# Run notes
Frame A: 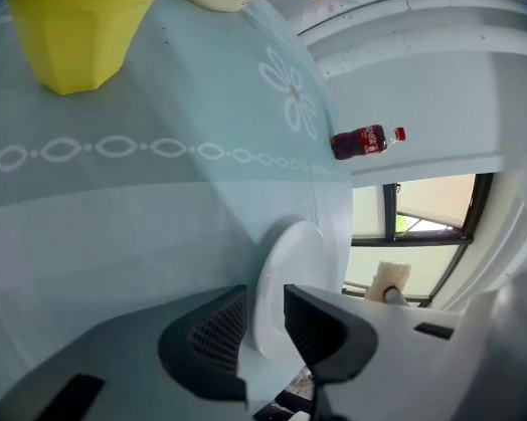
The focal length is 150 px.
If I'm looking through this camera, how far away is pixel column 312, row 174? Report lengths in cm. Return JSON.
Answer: {"answer_cm": 21.5}
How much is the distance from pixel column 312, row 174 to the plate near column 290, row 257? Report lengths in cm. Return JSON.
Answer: {"answer_cm": 13.7}
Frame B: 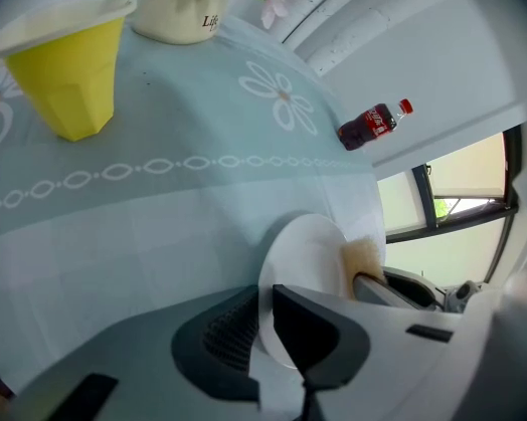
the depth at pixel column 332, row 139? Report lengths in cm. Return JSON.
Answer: {"answer_cm": 26.8}
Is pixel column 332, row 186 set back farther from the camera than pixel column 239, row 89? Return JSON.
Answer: {"answer": true}
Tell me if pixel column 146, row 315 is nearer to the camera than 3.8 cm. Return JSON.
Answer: {"answer": false}
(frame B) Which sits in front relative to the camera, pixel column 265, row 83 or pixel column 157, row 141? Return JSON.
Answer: {"answer": "pixel column 157, row 141"}
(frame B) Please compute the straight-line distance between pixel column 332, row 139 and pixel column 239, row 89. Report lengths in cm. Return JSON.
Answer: {"answer_cm": 19.8}
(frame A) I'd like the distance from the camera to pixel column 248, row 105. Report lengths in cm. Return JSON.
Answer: {"answer_cm": 12.2}
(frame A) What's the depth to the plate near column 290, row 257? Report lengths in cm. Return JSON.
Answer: {"answer_cm": 13.1}
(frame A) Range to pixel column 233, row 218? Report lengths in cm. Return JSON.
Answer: {"answer_cm": 10.4}
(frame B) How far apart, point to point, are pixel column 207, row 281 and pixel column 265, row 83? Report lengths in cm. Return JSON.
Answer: {"answer_cm": 26.3}
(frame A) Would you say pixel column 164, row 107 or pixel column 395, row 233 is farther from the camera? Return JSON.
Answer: {"answer": "pixel column 395, row 233"}
